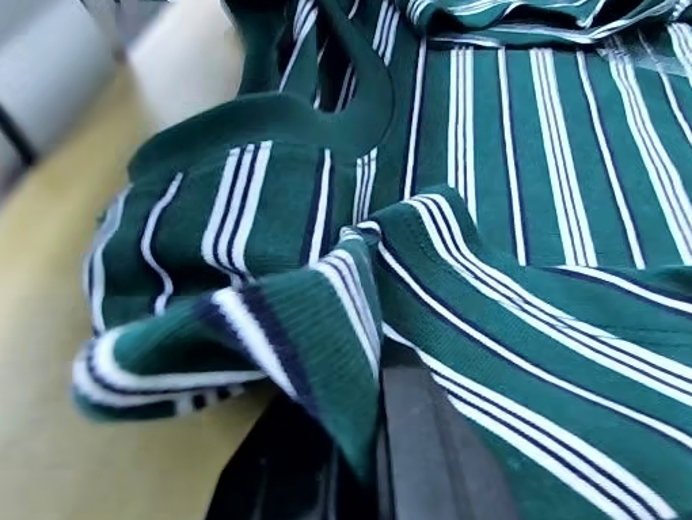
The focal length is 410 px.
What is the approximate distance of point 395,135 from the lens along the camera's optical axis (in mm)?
178

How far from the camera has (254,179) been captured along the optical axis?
125 millimetres

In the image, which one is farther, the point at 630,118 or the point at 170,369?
the point at 630,118

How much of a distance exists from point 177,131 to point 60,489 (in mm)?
114

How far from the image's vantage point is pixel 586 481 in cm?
9.5

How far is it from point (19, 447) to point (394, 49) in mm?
223

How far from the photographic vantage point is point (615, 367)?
0.11m

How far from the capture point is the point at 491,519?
0.168 ft

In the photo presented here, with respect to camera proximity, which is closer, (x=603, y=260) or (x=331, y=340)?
(x=331, y=340)

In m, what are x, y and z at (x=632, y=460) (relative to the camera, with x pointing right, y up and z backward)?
(0.074, -0.052, -0.097)

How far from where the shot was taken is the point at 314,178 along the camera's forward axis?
0.432ft

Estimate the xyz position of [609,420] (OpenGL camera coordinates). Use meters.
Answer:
(0.071, -0.043, -0.103)

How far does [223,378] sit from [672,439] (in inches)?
4.55

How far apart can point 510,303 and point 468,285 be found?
1.4 cm

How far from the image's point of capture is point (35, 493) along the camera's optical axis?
0.395ft

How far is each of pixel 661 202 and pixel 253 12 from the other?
0.711 feet

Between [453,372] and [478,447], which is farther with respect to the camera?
[453,372]

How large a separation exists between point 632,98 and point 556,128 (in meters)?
0.05

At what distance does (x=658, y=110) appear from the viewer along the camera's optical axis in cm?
18.2

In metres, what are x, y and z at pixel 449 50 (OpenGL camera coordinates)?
(0.053, 0.105, -0.218)

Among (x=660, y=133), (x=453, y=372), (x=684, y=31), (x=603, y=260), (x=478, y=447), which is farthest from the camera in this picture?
(x=684, y=31)

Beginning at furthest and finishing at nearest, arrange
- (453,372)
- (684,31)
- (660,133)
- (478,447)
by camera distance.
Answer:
(684,31) > (660,133) > (453,372) > (478,447)

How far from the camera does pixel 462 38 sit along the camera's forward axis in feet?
0.73
